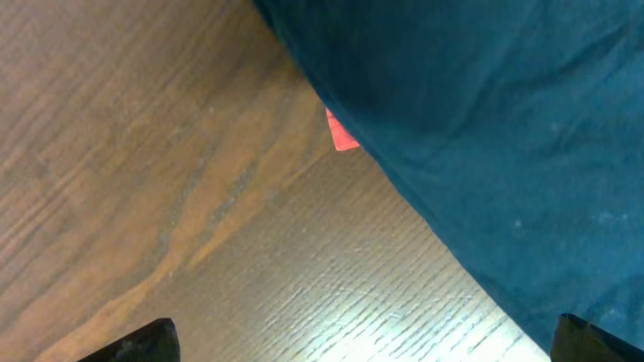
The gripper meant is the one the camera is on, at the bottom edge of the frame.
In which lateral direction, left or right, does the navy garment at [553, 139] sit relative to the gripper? Right
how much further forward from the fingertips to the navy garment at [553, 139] 13.0 cm
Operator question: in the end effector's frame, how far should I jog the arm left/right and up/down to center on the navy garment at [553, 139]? 10.2 cm right, 2.1 cm up
